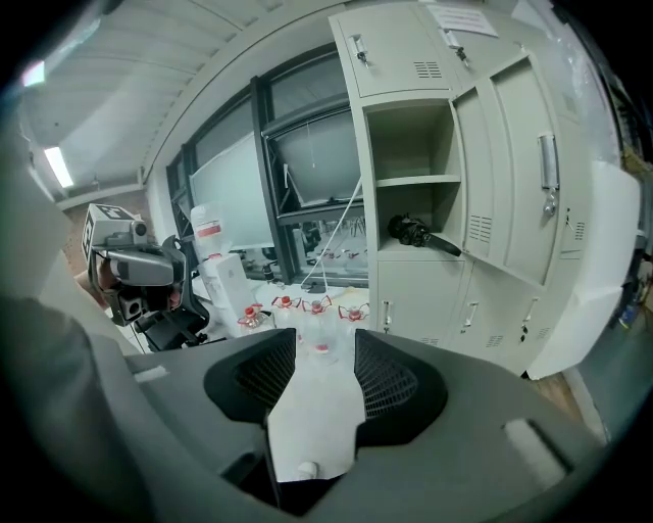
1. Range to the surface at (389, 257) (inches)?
17.4 in
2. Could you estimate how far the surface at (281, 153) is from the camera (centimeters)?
131.3 cm
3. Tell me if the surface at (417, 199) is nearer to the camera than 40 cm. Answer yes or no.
no
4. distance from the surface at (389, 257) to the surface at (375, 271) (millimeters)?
60 mm
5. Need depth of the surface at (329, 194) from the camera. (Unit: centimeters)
140.5 cm
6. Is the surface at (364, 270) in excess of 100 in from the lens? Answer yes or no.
no
